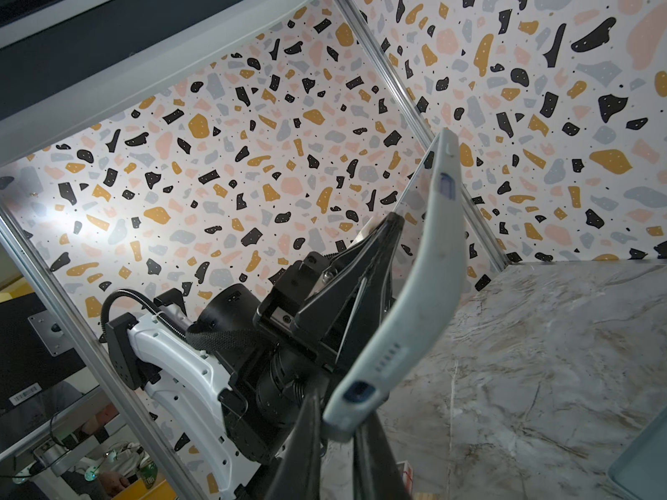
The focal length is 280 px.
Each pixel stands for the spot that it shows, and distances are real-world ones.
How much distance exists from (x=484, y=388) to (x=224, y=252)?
0.657 m

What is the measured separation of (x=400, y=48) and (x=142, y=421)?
1.091 m

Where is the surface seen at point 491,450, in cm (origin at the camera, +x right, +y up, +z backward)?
(22.0, -25.9, -38.7)

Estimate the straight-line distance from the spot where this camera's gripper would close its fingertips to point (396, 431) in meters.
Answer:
0.527

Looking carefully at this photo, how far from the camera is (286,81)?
81.4 cm

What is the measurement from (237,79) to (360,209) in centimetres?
48.9

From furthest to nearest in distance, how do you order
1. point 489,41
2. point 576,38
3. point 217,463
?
point 489,41
point 576,38
point 217,463

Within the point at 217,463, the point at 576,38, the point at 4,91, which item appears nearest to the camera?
the point at 217,463

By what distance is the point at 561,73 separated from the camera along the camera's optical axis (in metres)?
0.491

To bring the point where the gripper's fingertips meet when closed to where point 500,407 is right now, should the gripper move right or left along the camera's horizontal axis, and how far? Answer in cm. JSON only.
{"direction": "right", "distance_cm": 25.9}

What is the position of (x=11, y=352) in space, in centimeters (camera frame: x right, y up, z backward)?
(-75.1, -22.3, -67.0)

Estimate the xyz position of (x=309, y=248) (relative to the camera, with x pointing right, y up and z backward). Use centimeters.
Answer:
(-6.8, 0.6, -79.5)

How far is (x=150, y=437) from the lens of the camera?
2.182 feet

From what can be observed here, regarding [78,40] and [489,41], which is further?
[78,40]

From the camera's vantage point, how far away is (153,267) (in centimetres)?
72.2

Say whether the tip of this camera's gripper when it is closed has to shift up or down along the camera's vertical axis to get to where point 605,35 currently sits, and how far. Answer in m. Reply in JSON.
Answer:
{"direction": "up", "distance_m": 0.356}

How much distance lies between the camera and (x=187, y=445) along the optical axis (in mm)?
693

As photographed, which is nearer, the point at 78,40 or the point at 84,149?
the point at 84,149

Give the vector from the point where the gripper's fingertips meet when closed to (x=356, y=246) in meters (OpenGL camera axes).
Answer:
(0.013, 0.053, -0.088)

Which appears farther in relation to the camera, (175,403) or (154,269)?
(154,269)

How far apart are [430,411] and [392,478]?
53.9 cm

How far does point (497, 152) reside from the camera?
2.244 ft

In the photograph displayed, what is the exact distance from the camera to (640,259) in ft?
1.769

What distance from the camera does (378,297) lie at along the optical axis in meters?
0.155

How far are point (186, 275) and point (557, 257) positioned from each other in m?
0.949

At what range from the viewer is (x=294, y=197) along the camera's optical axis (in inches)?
31.45

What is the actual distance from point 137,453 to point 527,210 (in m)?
1.417
